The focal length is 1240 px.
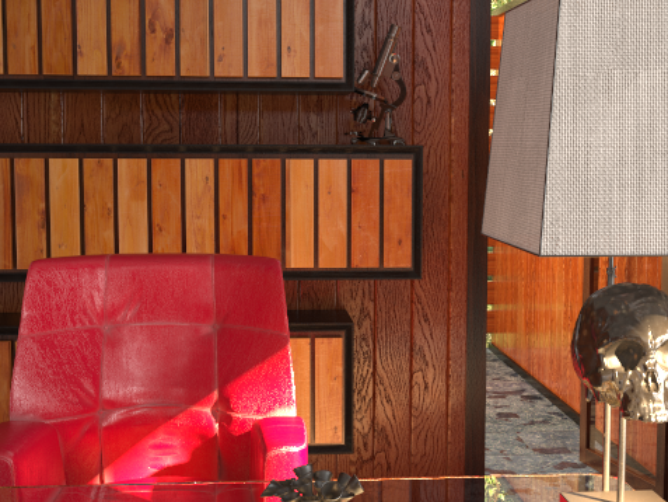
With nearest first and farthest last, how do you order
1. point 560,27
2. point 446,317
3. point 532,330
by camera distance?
point 560,27
point 446,317
point 532,330

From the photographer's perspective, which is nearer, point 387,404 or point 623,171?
point 623,171

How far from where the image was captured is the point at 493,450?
4896mm

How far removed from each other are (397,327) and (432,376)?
196mm

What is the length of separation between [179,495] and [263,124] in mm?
1983

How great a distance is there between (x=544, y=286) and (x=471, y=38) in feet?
7.89

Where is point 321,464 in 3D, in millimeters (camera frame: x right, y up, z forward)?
(-39, -680, 3946)

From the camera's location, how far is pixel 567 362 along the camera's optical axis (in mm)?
5581

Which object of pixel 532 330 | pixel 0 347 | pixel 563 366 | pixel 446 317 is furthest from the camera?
pixel 532 330

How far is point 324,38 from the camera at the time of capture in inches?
138

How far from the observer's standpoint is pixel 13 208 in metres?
3.53

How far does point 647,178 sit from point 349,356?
2413 millimetres

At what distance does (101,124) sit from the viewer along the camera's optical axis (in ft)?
12.5

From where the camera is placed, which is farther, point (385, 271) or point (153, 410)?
point (385, 271)

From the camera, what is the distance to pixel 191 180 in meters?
3.53

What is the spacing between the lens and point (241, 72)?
11.5 feet

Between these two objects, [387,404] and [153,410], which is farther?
[387,404]

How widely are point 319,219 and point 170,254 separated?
791 millimetres

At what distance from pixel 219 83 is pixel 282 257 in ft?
1.72

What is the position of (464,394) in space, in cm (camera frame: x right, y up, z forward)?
(42, -46, 396)

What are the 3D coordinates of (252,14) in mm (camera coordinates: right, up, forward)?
(-226, 660, 3499)

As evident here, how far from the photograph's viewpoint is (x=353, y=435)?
11.9 feet

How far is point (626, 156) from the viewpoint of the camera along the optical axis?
4.12ft
